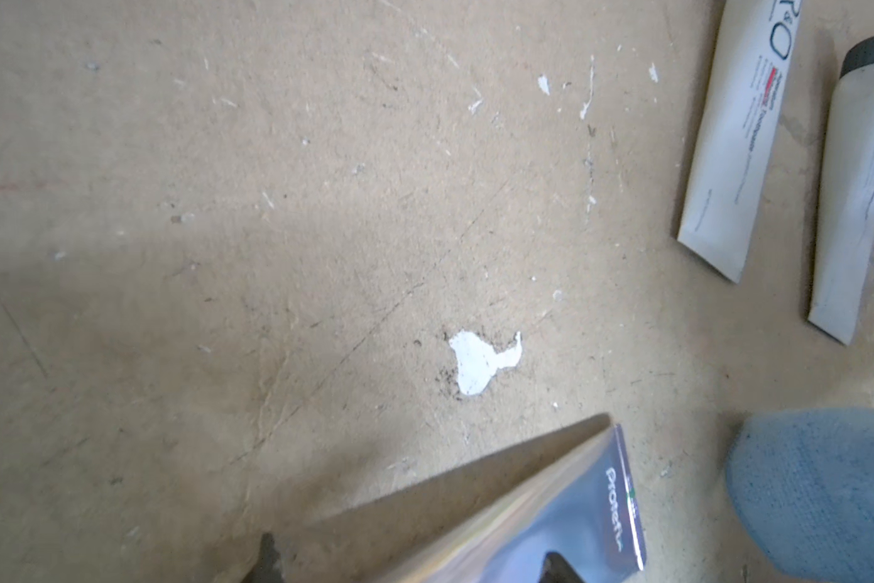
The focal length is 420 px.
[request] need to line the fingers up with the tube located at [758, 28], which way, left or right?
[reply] right
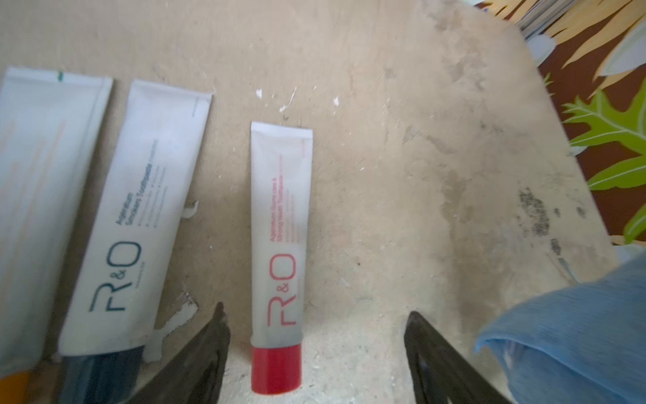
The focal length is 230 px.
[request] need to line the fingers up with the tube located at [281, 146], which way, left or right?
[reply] left
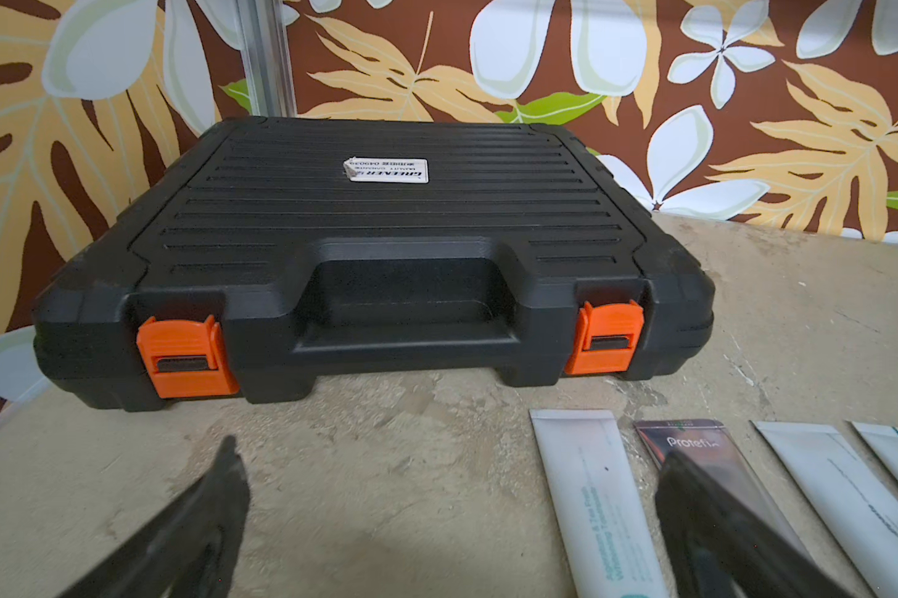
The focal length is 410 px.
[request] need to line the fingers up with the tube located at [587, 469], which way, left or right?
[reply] right
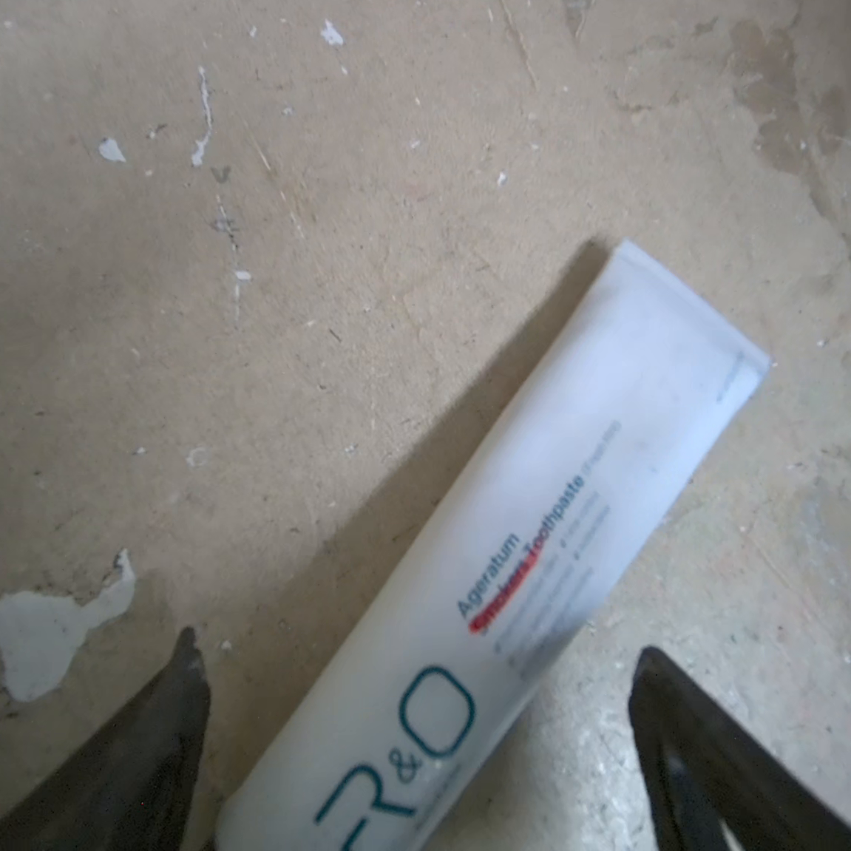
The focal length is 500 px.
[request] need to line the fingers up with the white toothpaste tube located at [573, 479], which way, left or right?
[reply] right
